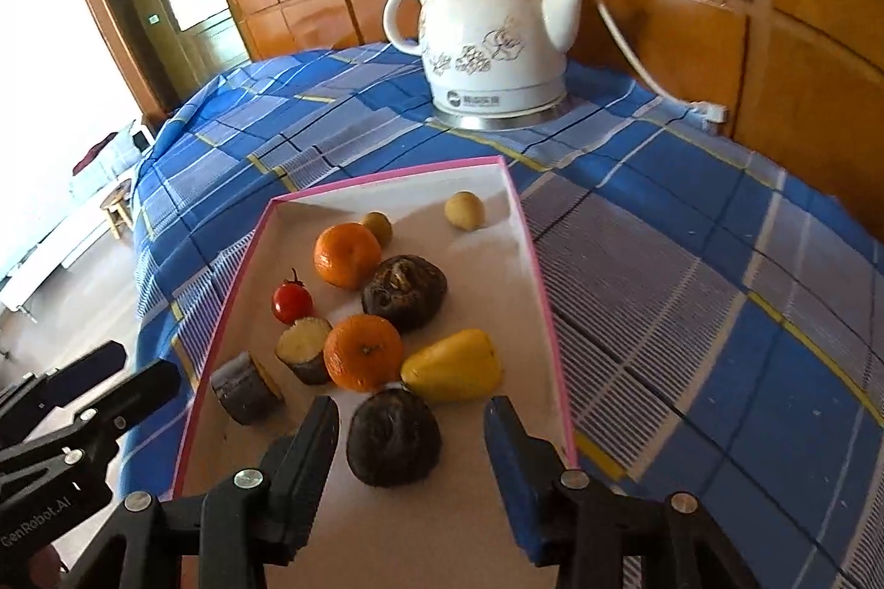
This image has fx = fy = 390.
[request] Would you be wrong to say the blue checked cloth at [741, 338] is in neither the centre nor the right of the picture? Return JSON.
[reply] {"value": "yes"}
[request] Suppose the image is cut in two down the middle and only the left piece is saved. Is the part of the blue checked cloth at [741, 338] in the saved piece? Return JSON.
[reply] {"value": "no"}
